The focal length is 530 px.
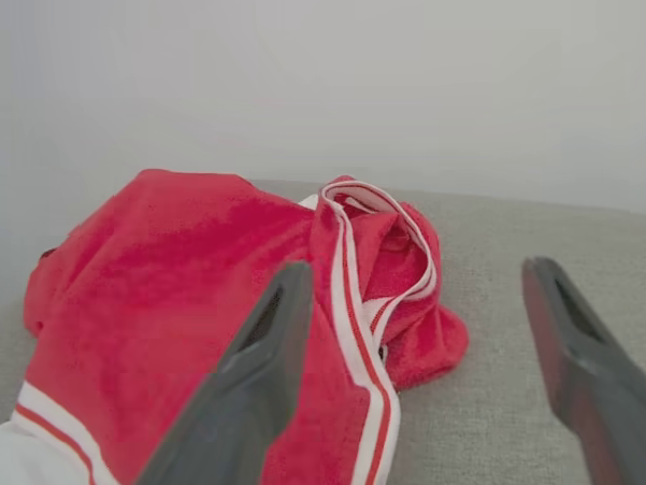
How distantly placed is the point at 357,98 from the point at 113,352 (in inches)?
14.80

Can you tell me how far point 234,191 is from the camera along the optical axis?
0.329 m

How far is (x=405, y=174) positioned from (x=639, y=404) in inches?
20.76

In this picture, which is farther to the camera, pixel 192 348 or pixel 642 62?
pixel 642 62

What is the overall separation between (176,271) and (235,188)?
0.204 ft

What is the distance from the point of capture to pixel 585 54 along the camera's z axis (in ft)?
1.530

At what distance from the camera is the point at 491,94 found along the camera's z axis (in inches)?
20.07

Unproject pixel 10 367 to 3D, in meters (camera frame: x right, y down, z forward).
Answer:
(-0.174, 0.069, 0.338)

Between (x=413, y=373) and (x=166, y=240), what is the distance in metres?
0.148

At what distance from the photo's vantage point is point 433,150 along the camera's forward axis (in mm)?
558

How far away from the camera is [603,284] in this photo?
32.7 cm

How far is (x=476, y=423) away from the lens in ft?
0.831

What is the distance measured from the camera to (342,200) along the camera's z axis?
12.39 inches

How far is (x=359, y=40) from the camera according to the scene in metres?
0.516

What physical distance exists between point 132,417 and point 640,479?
0.211 m

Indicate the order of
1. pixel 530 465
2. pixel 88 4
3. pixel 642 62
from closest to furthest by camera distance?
pixel 530 465 → pixel 642 62 → pixel 88 4

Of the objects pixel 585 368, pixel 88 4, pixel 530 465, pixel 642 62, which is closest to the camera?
pixel 585 368

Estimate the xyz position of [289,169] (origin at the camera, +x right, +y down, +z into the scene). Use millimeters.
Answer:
(-37, -84, 621)

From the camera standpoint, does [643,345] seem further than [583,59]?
No

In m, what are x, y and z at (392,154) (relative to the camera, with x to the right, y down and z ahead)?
(0.076, -0.096, 0.574)

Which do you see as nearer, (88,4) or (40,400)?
(40,400)

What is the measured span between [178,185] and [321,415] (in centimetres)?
16.8

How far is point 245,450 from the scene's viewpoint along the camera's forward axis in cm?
7.6
